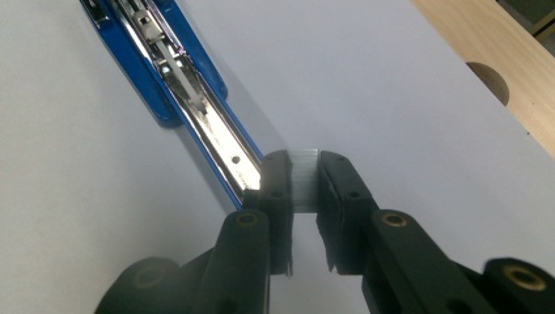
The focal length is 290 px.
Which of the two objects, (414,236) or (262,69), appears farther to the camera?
(262,69)

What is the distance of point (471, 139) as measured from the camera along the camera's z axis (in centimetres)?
19.6

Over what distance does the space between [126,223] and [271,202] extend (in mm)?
125

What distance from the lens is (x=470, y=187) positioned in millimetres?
184

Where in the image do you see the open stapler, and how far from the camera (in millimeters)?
(177, 85), 157 millimeters

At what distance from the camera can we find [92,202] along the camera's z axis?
164 mm

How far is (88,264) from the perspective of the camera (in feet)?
0.505

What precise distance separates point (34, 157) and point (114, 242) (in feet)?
0.242

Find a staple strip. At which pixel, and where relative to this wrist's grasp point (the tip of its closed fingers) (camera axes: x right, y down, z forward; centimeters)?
[304, 178], offset (0.1, 0.1, -1.3)

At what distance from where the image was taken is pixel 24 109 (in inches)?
7.04

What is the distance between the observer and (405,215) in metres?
0.071

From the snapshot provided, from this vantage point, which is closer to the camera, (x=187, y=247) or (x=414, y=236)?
(x=414, y=236)

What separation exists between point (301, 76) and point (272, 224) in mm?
149

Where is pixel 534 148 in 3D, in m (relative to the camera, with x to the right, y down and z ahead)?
(0.180, -0.006, 0.197)

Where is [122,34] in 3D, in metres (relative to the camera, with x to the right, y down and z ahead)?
(-0.103, -0.081, 0.187)

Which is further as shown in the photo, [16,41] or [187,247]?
[16,41]

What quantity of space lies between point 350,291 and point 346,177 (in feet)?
0.341

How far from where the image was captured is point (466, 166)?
0.619 feet

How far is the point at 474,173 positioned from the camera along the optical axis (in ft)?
0.615
